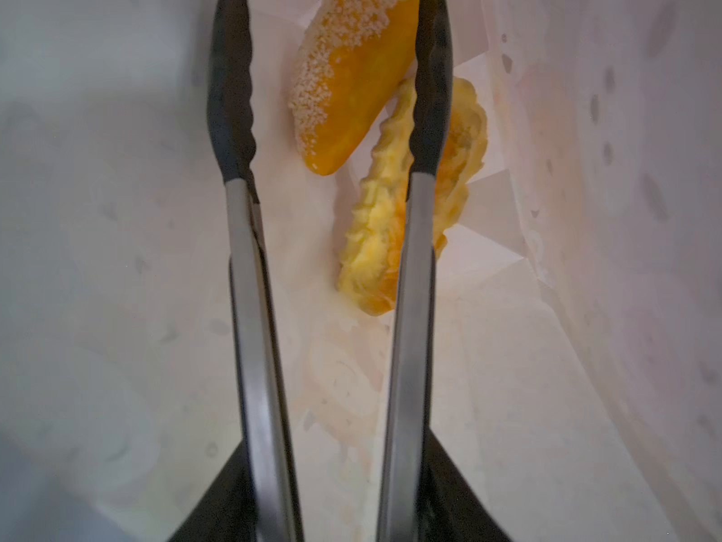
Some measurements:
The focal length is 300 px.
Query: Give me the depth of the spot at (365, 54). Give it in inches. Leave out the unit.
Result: 5.6
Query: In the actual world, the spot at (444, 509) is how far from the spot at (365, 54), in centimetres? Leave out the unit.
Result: 16.2
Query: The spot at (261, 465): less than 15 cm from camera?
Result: yes
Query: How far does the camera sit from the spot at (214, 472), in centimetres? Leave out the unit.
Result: 17.2
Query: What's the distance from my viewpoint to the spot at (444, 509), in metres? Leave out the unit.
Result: 0.067
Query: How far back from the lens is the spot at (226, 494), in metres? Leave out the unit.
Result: 0.065
